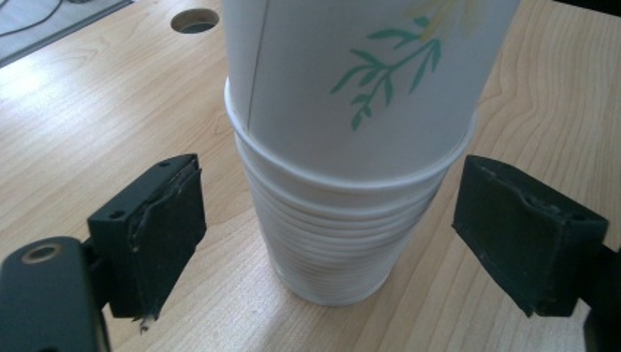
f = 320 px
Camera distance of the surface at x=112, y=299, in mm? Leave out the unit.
67
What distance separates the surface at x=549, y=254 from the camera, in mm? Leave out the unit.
67
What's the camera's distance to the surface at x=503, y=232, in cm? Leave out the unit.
7.9
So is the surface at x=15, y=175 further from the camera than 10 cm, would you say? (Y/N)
Y
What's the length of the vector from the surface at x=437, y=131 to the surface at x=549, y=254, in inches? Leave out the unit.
1.4
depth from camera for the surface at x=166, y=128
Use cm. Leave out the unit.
23.7
